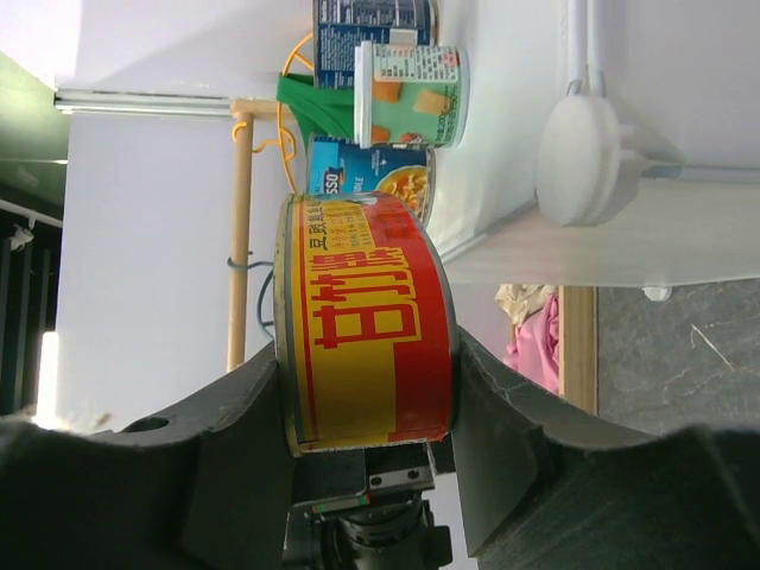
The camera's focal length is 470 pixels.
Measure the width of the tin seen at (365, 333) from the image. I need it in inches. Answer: approx. 1.7 inches
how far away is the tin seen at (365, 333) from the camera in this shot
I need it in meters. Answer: approx. 0.108 meters
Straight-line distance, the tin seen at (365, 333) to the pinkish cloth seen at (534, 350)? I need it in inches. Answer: approx. 28.7 inches
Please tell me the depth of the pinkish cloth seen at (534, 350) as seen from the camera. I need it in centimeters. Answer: approx. 78.1 centimeters
